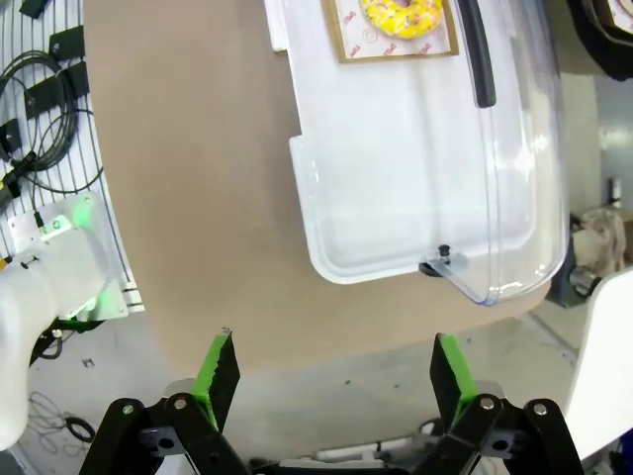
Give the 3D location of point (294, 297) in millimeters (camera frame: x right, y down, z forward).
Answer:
(-30, 66, 459)

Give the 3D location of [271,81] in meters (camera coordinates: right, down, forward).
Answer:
(-0.052, -0.187, 0.380)

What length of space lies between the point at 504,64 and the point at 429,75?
4.20 inches

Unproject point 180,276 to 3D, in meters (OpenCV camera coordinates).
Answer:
(-0.177, 0.039, 0.444)

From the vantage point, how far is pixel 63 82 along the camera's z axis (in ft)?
1.50

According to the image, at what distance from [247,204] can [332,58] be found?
0.20 metres

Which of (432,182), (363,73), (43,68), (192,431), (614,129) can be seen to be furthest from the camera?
(614,129)

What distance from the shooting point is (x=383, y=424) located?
1608 mm

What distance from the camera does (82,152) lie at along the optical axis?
0.52 m

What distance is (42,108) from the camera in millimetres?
474

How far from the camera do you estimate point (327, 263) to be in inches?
16.61

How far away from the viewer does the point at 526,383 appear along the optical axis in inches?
68.47

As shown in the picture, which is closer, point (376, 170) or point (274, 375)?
point (376, 170)

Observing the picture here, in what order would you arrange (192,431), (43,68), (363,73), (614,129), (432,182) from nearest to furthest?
(192,431) < (363,73) < (432,182) < (43,68) < (614,129)

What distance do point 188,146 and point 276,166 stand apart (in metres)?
0.11

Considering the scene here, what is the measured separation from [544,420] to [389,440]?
1842 mm

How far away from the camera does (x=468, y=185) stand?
0.42m

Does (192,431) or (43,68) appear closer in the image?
(192,431)

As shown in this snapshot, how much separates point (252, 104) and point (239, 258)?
187 mm

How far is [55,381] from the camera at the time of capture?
1490 mm

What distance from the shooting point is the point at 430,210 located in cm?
42.7

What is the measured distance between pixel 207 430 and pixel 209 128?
0.37m
